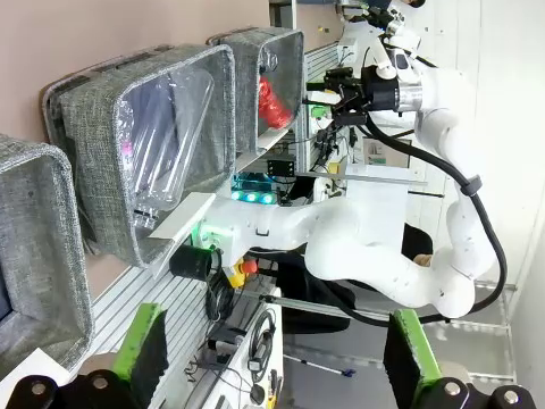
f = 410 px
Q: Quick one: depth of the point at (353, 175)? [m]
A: 2.06 metres.
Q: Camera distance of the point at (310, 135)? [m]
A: I'd estimate 2.03 metres.
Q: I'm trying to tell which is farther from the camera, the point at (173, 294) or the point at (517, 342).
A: The point at (517, 342), I'd say.
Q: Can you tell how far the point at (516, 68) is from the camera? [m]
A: About 2.72 metres from the camera.
